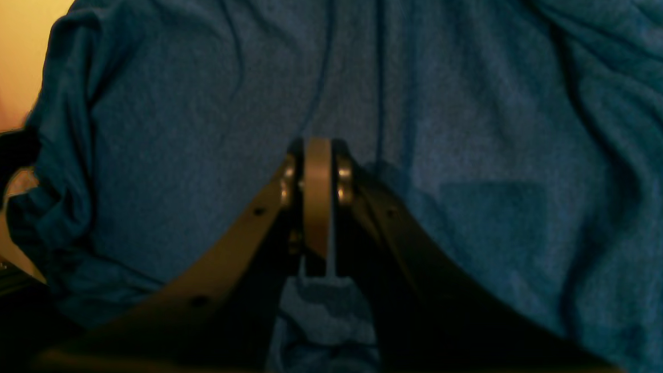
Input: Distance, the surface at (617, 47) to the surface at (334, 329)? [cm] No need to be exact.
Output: 17
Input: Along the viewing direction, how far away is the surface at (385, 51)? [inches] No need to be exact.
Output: 6
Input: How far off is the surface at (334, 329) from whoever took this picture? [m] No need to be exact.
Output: 0.17
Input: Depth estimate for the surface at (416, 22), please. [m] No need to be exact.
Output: 0.15
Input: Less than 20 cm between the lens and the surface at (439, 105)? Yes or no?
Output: Yes
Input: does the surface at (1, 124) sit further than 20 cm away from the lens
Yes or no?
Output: Yes
